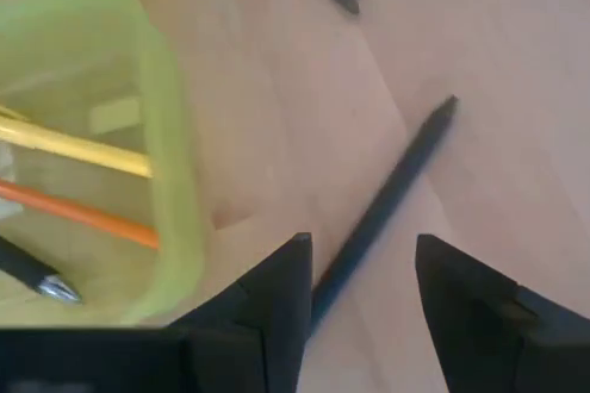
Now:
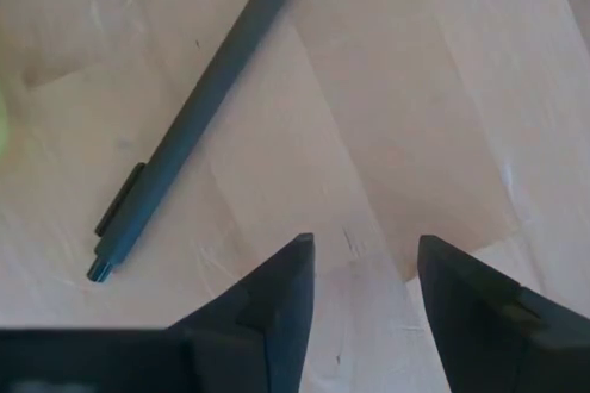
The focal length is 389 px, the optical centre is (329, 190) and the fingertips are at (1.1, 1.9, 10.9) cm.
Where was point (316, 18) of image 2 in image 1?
[450, 179]
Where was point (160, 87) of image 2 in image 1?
[318, 234]
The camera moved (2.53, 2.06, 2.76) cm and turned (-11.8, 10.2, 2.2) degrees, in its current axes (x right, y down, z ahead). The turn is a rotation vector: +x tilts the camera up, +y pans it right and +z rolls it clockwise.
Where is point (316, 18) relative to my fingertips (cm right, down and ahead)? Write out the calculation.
Match in image 1: (450, 179)
Lens distortion: small
With the camera's turn undone = (450, 179) rotated by (11.8, -10.2, -2.2) degrees = (377, 96)
Shift in y = 96 − 18 = 78 px
Pixels from centre = 96 − 190 = -94 px
Depth = (focal length × move down − pixels from centre × move ahead) ÷ shift = (389 × 2.06 − (-94) × 2.76) ÷ 78 = (801.34 − (-259.44)) ÷ 78 = 1060.78 ÷ 78 = 13.6 cm
Right of the camera = (x − centre x) × depth ÷ focal length = (316 − 329) × 13.6 ÷ 389 = -0.5 cm
Down from the camera = (y − centre y) × depth ÷ focal length = (18 − 190) × 13.6 ÷ 389 = -6.0 cm
Offset = (right, down, depth) − fingertips = (-0.5, -6.0, 13.6) − (1.1, 1.9, 10.9) = (-1.6, -7.9, 2.7) cm
Between the fingers? no
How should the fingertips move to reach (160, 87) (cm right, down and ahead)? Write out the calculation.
Match in image 1: (318, 234)
Lens distortion: small
With the camera's turn undone = (318, 234) rotated by (11.8, -10.2, -2.2) degrees = (248, 155)
Shift in x = 248 − 160 = 88 px
Pixels from centre = 248 − 329 = -81 px
Depth = (focal length × move right − pixels from centre × move ahead) ÷ shift = (389 × 2.53 − (-81) × 2.76) ÷ 88 = (984.17 − (-223.56)) ÷ 88 = 1207.73 ÷ 88 = 13.7 cm
Right of the camera = (x − centre x) × depth ÷ focal length = (160 − 329) × 13.7 ÷ 389 = -6.0 cm
Down from the camera = (y − centre y) × depth ÷ focal length = (87 − 190) × 13.7 ÷ 389 = -3.6 cm
Offset = (right, down, depth) − fingertips = (-6.0, -3.6, 13.7) − (1.1, 1.9, 10.9) = (-7.1, -5.5, 2.8) cm
Between the fingers? no
